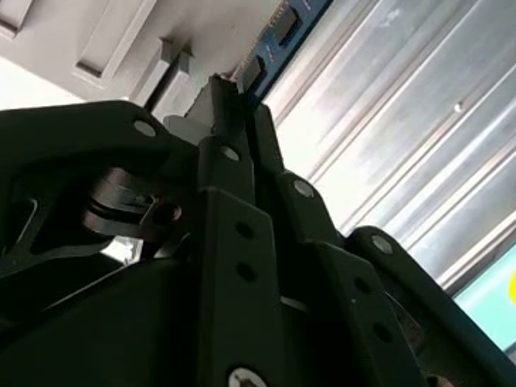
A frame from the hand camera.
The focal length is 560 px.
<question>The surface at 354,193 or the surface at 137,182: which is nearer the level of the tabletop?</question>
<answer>The surface at 354,193</answer>
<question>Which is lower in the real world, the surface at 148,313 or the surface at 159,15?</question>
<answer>The surface at 159,15</answer>
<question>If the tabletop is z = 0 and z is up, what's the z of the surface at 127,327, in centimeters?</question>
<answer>Around 20.8 cm</answer>
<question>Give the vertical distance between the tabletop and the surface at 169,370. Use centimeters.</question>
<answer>Around 21.3 cm</answer>
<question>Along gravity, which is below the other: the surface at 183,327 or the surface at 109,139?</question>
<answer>The surface at 109,139</answer>
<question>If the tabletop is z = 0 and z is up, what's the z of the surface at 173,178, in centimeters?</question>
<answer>Around 16.4 cm</answer>
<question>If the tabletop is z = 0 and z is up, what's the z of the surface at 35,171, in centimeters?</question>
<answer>Around 18.2 cm</answer>
